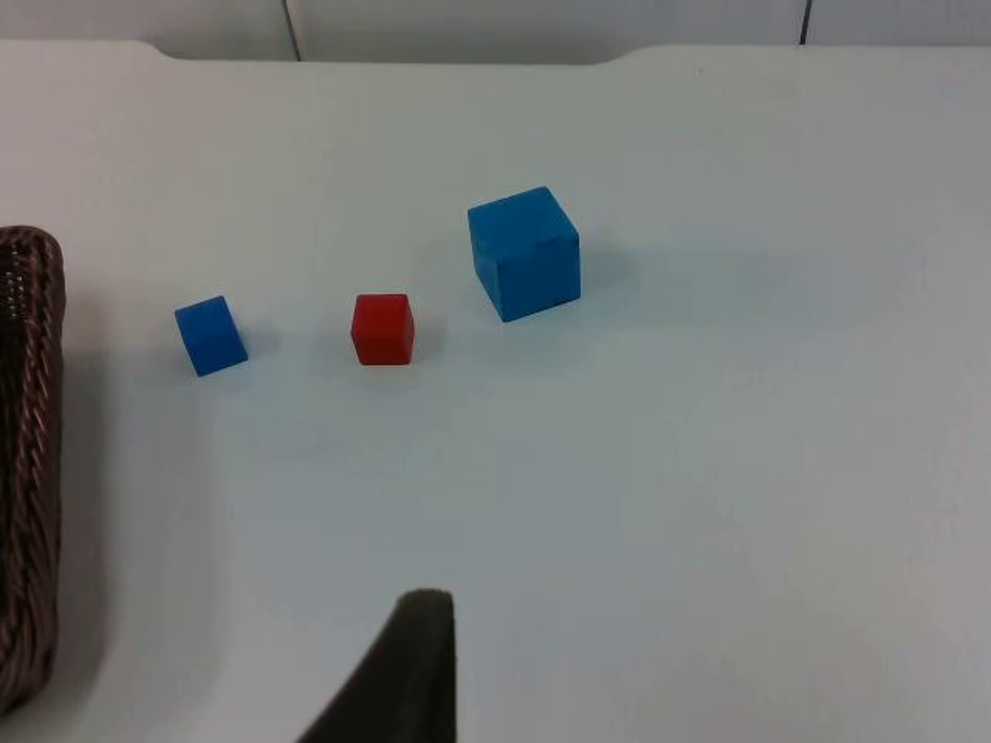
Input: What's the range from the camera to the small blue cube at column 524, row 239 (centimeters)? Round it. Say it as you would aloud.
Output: Fifty-two centimetres
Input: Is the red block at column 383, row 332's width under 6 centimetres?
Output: Yes
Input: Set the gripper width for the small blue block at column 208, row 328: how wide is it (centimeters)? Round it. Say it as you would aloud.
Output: Three centimetres
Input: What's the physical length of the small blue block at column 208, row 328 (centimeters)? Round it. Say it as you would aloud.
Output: Four centimetres
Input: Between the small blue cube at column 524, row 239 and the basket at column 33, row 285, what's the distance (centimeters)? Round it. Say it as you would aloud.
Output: Twenty-six centimetres
